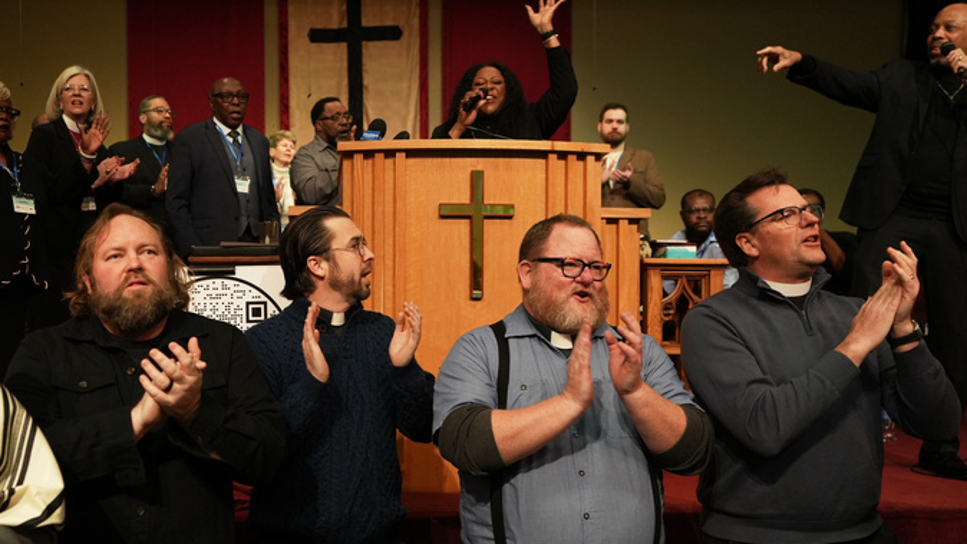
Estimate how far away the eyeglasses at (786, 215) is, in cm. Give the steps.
Edge pixels: (752, 222), (824, 212)
Actual span ≈ 17.5 cm
Apparent span = √((824 - 752)² + (222 - 212)²) = 73 px
Focal length ≈ 1020 px
Depth = focal length × actual span / apparent span = 1020 × 17.5 / 73 = 244.5 cm
